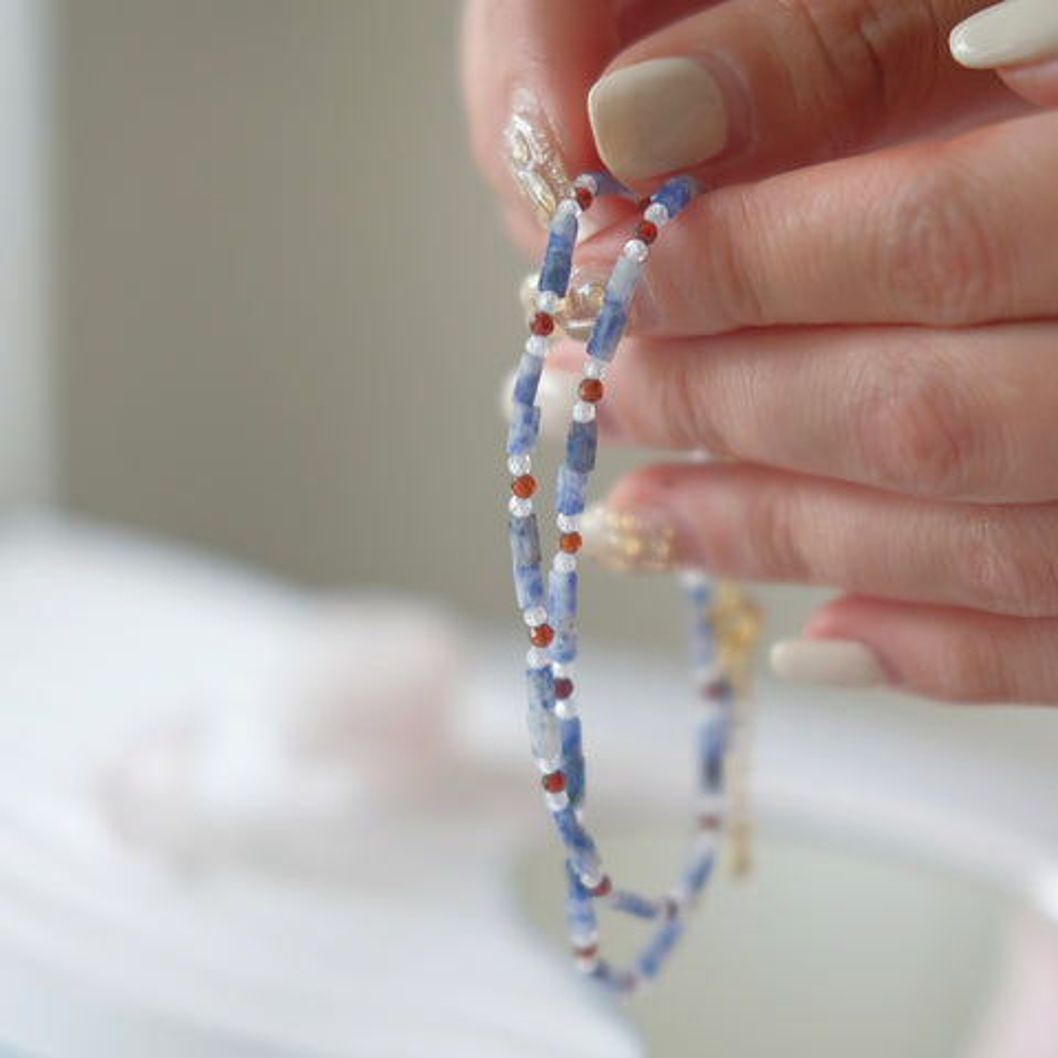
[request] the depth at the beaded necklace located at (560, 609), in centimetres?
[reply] 21.2 centimeters.
